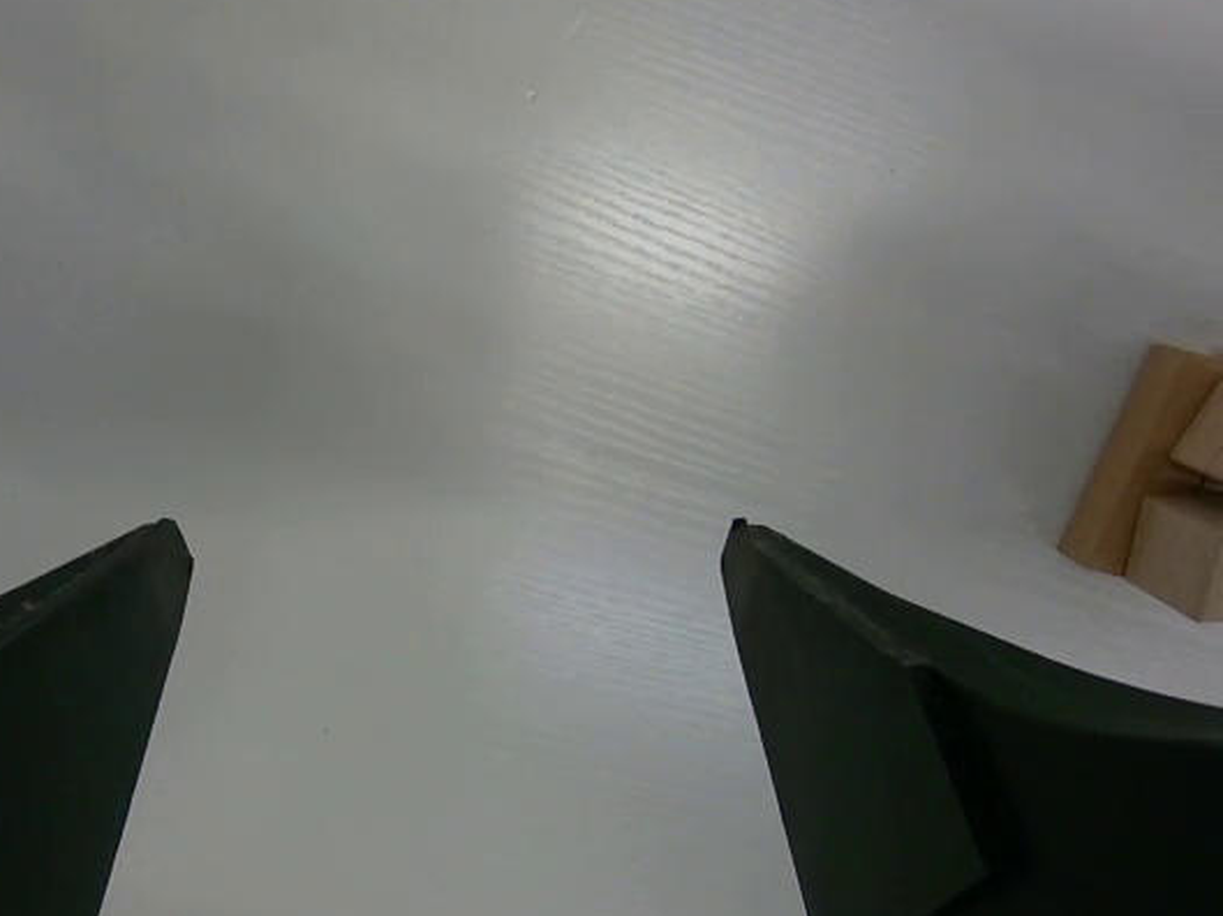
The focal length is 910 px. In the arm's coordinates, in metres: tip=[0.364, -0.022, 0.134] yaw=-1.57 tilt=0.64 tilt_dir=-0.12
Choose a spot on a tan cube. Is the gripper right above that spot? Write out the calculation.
Tan cube: at (1180, 537)
Going straight down, the gripper lands at: (429, 393)
Offset right in the image ≈ 0.226 m
Offset up in the image ≈ -0.045 m
Image right, in the arm's axes = (cos(yaw), sin(yaw)) = (cos(-1.57), sin(-1.57)) = (0.001, -1.000)
Image up, in the arm's axes = (-sin(yaw), cos(yaw)) = (1.000, 0.001)
Move = offset right × image right + offset up × image up = 0.226 × (0.001, -1.000) + (-0.045) × (1.000, 0.001) = (-0.045, -0.226) m
Goal = tip + move = (0.364, -0.022) + (-0.045, -0.226) = (0.319, -0.248) m
Length of the move = √((-0.045)² + (-0.226)²) = 0.230 m
Lined up (within 0.02 m)? 0.230 ≥ 0.02, so no
